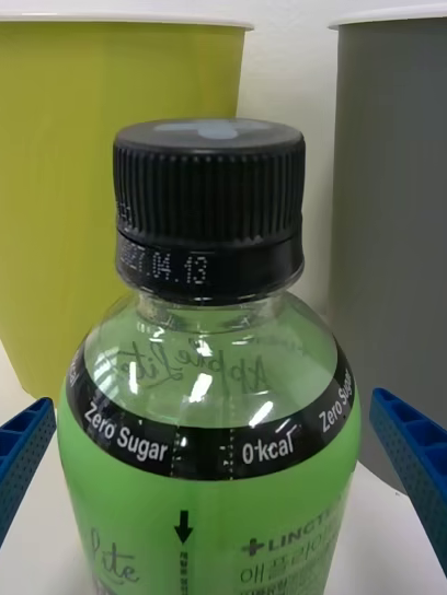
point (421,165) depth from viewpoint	16.1cm.
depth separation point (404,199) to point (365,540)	5.1cm.
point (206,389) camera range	9.8cm.
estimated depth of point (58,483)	24.7cm.
